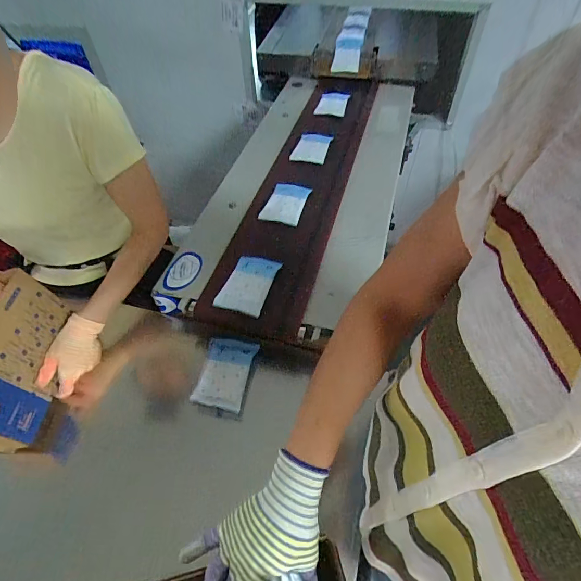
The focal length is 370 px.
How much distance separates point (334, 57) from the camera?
4.403ft

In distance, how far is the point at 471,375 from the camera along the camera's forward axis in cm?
24.5

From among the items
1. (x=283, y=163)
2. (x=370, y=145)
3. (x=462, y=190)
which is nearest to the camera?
(x=462, y=190)

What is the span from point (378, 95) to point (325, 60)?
0.229 meters

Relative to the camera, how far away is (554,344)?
0.202 meters

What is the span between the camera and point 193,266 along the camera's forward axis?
29.96 inches

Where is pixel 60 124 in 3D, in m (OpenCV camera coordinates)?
(-0.365, -0.262, 0.587)

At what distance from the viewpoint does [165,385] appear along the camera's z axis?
1.074 meters

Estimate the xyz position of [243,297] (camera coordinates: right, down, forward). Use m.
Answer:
(-0.085, 0.012, 0.681)

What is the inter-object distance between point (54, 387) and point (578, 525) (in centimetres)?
92.5

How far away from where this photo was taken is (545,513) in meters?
0.204

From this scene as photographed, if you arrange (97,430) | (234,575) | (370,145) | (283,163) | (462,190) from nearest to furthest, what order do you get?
(462,190) < (234,575) < (97,430) < (283,163) < (370,145)

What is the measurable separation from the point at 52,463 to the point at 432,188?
167.3 centimetres

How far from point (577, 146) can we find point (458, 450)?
20.5 centimetres

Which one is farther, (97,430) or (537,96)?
(97,430)

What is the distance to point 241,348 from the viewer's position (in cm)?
69.8

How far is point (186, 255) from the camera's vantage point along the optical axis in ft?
2.510

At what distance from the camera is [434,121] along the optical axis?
1366 millimetres

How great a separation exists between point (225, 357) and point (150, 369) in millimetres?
439

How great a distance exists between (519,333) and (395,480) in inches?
8.89

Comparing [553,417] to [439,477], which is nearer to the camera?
[553,417]

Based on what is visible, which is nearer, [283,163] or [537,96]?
[537,96]

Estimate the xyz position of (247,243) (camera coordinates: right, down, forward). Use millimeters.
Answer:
(-97, -106, 841)
